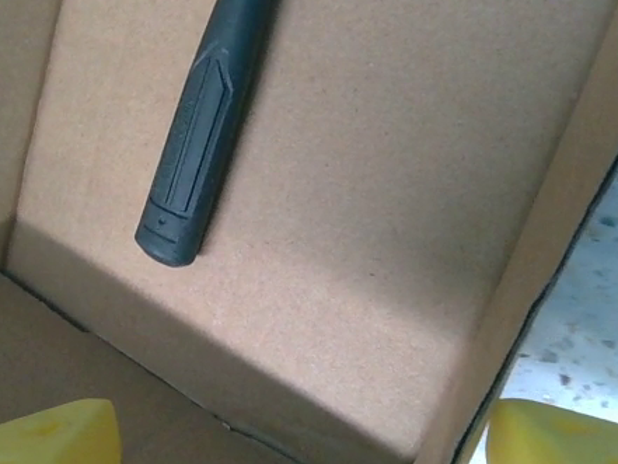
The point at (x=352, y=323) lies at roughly 140mm from the camera.
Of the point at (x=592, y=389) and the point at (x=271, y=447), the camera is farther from the point at (x=271, y=447).
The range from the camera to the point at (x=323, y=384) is 145mm.
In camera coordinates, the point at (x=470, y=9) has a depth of 122mm.
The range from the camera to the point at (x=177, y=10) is 158mm.
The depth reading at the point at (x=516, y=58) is 119mm.
